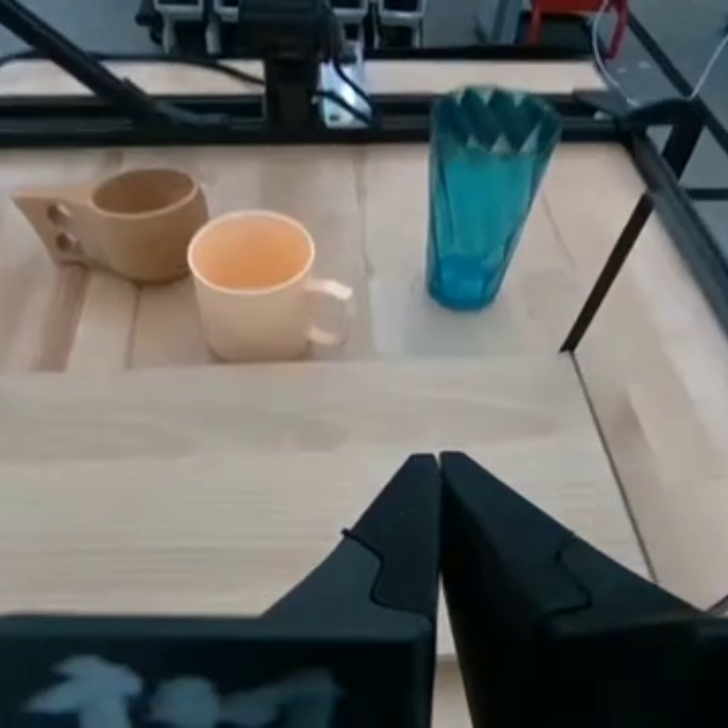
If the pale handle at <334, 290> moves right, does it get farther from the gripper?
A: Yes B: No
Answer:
B
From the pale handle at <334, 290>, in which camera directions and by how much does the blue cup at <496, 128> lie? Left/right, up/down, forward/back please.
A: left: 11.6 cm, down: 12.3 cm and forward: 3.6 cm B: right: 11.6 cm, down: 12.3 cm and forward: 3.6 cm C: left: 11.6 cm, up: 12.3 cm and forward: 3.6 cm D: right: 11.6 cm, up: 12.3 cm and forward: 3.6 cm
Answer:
D
